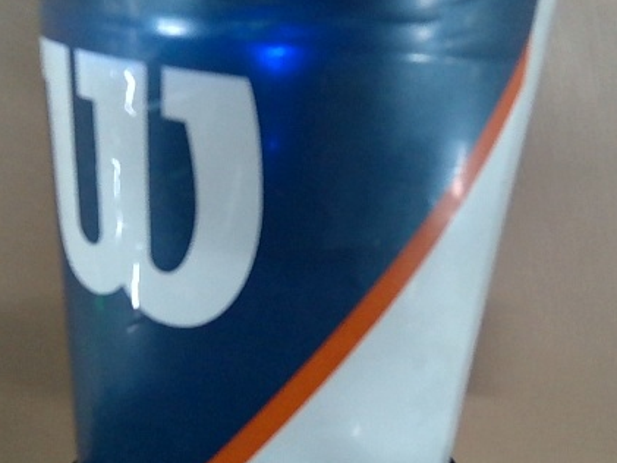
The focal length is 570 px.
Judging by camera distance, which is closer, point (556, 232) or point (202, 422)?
point (202, 422)

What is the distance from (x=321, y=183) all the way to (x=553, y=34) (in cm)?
10.4

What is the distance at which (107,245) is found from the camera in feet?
0.25

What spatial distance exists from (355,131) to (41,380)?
160 millimetres

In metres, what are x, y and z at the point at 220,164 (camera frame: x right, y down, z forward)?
(-0.010, -0.008, 0.066)

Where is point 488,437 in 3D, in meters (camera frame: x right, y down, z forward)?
(0.057, 0.066, 0.181)

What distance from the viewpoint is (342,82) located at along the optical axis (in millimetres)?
64

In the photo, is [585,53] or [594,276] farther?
[594,276]

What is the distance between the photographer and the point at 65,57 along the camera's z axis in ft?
0.24

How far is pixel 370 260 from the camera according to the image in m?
0.07

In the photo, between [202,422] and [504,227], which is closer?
[202,422]

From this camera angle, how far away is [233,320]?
0.237ft

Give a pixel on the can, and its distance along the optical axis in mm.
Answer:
[274, 232], 68 mm

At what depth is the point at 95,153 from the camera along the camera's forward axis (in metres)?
0.07

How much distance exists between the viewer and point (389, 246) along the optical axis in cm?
7.3

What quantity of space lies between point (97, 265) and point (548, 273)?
0.13 m

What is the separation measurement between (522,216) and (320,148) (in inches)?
4.22

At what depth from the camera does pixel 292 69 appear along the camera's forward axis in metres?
0.06
